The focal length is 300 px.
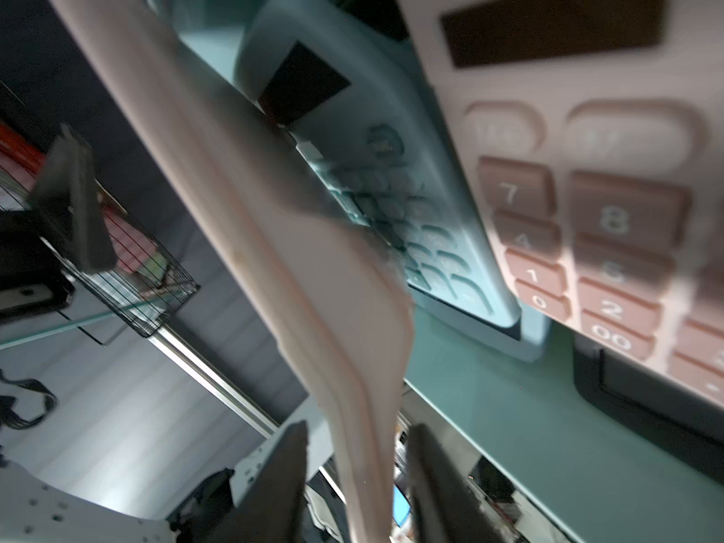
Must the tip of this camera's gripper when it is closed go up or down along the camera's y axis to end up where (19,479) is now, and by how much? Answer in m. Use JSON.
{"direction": "down", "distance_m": 0.111}

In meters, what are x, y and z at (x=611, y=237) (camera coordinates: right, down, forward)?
(0.056, -0.007, 0.068)

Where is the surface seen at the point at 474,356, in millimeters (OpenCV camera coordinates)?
(67, 47, 182)

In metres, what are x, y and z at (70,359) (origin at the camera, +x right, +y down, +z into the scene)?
(-0.465, 0.131, 0.485)

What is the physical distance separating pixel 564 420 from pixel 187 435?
2.219 feet

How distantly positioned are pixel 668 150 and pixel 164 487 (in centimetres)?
81.9

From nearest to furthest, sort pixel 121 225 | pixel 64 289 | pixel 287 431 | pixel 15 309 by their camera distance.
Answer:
pixel 287 431
pixel 15 309
pixel 64 289
pixel 121 225

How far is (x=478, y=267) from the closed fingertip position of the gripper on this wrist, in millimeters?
71

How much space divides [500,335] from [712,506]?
0.272 ft

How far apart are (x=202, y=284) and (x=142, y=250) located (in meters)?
0.16

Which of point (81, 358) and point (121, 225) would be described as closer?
point (121, 225)

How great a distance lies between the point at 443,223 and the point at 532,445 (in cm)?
10.5

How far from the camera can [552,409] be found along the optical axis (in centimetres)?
14.4

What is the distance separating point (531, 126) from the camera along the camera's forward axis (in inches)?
2.42

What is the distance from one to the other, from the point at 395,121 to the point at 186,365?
61.6cm

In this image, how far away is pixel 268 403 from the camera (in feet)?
2.22

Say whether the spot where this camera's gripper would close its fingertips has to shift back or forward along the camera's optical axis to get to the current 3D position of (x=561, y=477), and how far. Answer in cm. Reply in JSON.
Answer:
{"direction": "forward", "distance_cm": 3.1}

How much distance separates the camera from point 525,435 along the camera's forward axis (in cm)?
14.3

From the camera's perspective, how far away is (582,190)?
6.4cm

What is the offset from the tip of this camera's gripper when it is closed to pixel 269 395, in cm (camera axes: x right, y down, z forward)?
(-20.3, 20.5, 57.7)

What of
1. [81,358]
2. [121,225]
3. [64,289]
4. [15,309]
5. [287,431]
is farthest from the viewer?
[81,358]

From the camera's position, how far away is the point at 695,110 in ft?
0.14

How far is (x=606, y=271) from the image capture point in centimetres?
7.6

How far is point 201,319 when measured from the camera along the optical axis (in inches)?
22.25

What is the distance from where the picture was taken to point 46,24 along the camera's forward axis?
0.39m

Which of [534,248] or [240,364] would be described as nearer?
[534,248]

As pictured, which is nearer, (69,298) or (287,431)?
(287,431)
